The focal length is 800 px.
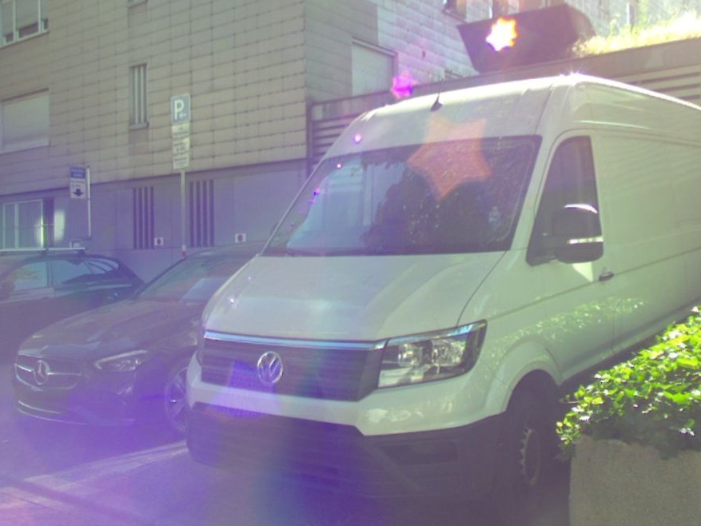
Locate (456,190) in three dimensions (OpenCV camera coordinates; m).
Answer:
(0.72, -0.49, 5.62)

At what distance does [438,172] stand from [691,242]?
215 centimetres

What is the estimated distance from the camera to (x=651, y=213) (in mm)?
6026

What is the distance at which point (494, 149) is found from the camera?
5287 mm

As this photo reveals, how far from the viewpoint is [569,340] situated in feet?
15.1

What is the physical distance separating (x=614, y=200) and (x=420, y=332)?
2.17 metres

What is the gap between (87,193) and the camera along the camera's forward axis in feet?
58.2

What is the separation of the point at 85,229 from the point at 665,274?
15.4 meters

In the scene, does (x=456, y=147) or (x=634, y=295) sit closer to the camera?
(x=456, y=147)

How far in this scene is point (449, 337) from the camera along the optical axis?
3917mm

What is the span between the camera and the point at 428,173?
6279 mm

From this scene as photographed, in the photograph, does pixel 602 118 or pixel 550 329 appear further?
pixel 602 118

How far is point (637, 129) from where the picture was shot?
6.01 meters

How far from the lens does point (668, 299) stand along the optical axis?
6923 millimetres

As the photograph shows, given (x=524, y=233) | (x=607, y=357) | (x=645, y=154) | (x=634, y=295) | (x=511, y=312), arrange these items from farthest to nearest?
1. (x=645, y=154)
2. (x=634, y=295)
3. (x=607, y=357)
4. (x=524, y=233)
5. (x=511, y=312)

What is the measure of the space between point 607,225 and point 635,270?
4.46ft

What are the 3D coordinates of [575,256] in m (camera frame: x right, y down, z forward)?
(1.23, -0.04, 4.61)

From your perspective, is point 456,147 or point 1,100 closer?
point 456,147

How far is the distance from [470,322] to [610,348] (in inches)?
69.2

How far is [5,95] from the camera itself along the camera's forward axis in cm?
2052

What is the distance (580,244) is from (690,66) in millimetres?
8056

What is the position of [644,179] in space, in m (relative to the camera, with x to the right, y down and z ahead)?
(2.10, -0.59, 6.02)

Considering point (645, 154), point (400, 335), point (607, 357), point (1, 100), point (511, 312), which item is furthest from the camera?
point (1, 100)
